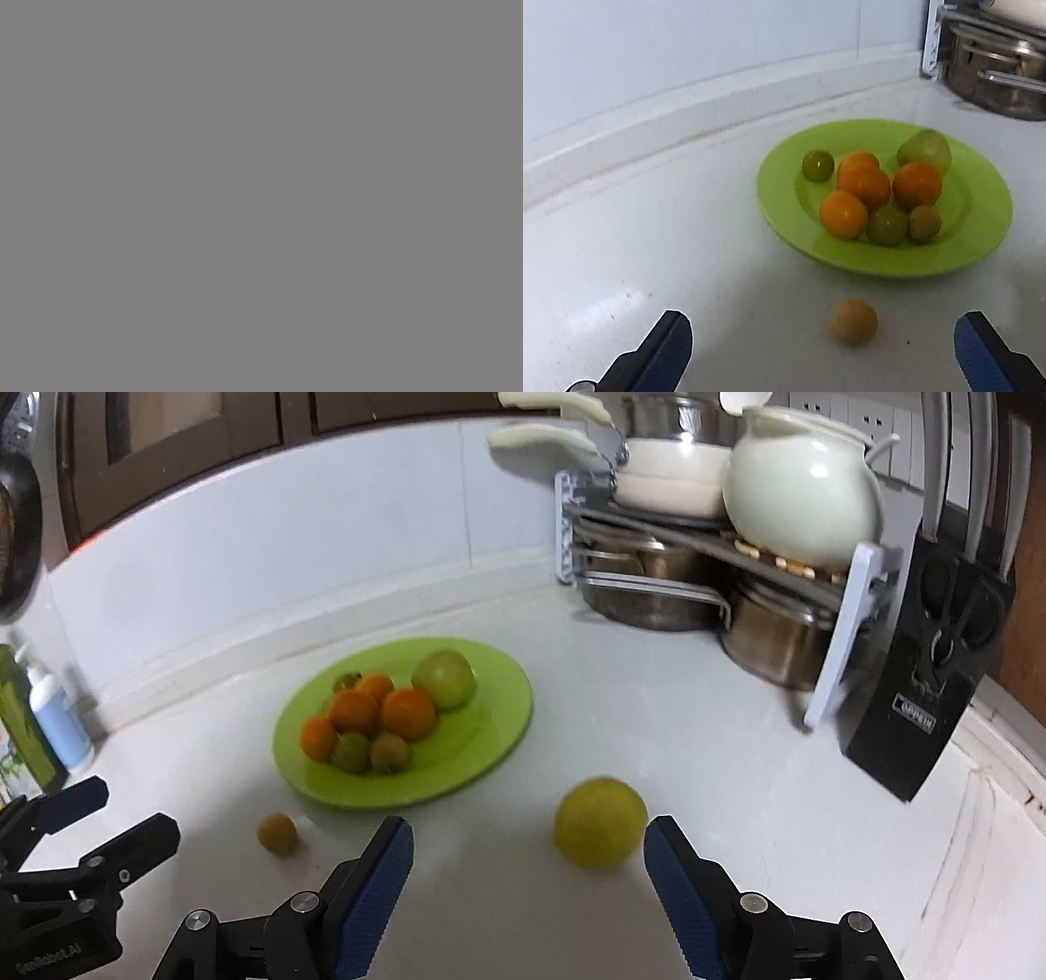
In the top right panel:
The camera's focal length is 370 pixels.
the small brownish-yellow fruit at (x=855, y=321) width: 1.1in.
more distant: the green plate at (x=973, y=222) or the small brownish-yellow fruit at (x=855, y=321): The green plate.
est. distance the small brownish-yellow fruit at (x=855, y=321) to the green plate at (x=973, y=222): 5.6in.
